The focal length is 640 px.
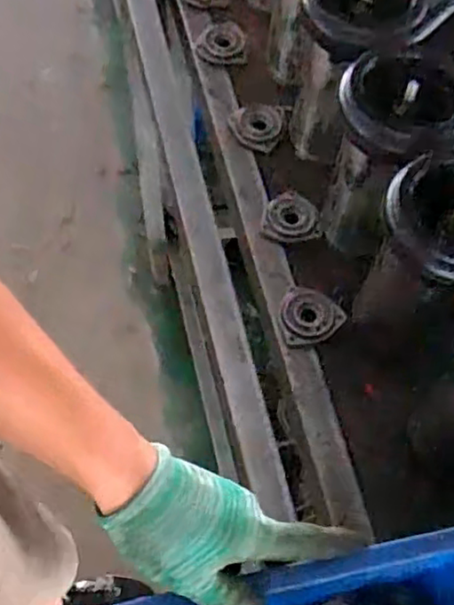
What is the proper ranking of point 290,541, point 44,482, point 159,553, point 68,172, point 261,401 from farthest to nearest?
point 68,172
point 44,482
point 261,401
point 290,541
point 159,553

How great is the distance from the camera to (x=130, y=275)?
1.65 m

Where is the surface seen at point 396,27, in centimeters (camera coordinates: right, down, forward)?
(15.7, -24.9, 64.9)

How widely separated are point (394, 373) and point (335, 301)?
96 mm

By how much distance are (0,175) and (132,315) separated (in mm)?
760

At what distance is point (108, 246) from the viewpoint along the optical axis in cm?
167.9

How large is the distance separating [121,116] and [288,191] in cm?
130.0

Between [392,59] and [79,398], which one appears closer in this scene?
[79,398]

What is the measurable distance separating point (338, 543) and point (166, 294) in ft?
4.01

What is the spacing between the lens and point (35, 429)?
0.36m

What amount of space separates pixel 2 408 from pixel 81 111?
1.78 metres

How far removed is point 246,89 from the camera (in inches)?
35.12

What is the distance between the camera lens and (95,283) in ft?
5.55

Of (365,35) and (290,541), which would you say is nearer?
(290,541)

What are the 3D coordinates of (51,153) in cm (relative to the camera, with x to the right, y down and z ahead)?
(-53.2, -43.2, 204.1)

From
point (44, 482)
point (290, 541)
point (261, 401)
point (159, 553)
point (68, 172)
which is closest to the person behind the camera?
point (159, 553)

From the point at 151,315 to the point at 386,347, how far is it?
1.02m

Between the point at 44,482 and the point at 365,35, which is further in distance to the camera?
the point at 44,482

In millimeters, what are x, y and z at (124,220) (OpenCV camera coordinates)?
(-278, -208, 1807)

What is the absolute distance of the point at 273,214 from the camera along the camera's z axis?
72.9cm

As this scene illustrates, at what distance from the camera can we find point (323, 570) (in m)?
0.41

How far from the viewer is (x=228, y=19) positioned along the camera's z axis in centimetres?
91.1

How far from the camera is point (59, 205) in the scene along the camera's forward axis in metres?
1.97
